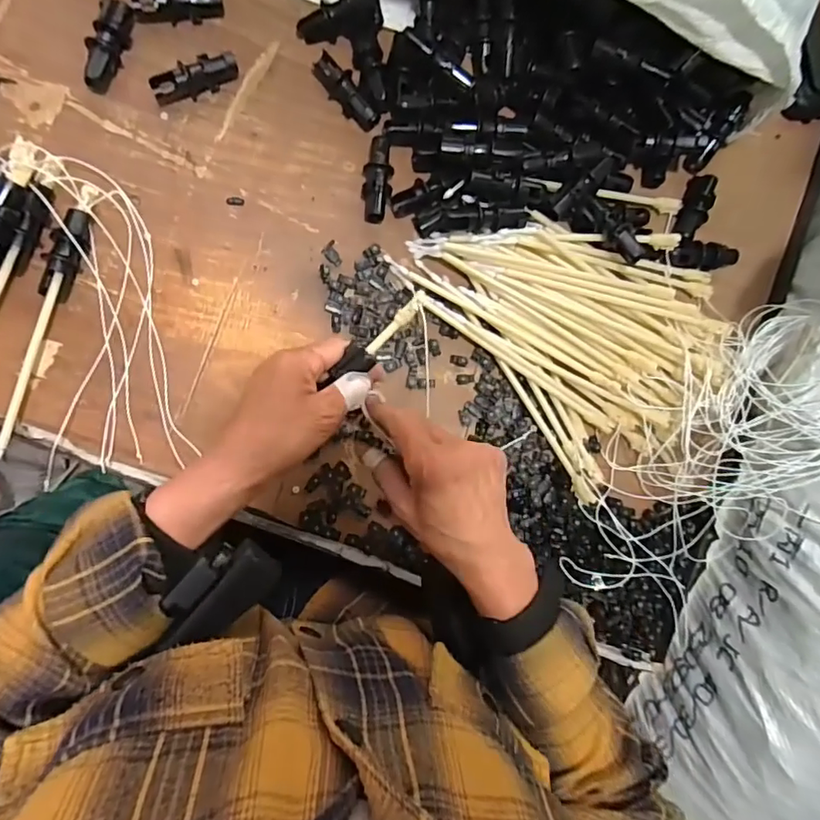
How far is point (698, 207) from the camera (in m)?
0.473
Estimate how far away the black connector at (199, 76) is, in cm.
41.6
